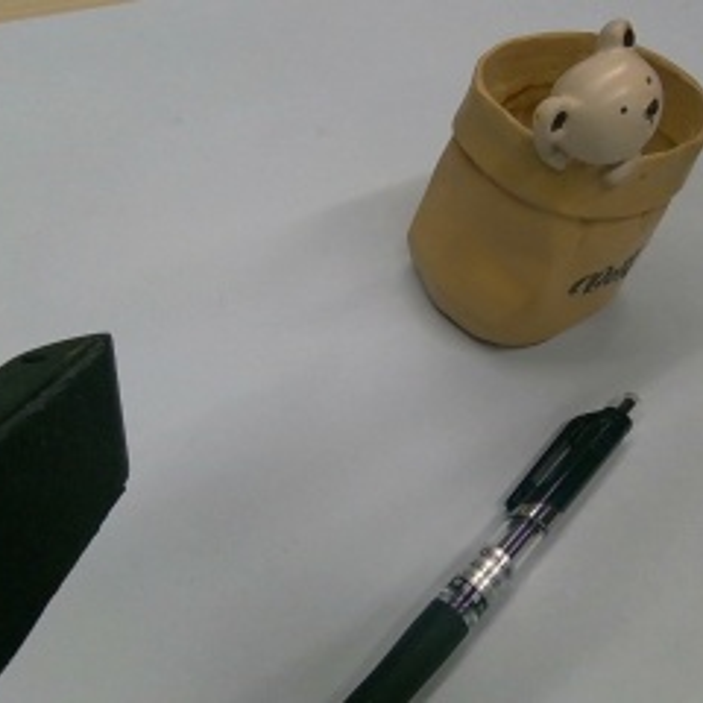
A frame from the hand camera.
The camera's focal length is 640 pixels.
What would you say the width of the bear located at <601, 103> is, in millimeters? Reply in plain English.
The true width of the bear located at <601, 103> is 26 mm.
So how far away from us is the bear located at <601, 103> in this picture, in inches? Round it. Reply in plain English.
The bear located at <601, 103> appears at a camera distance of 6 in.
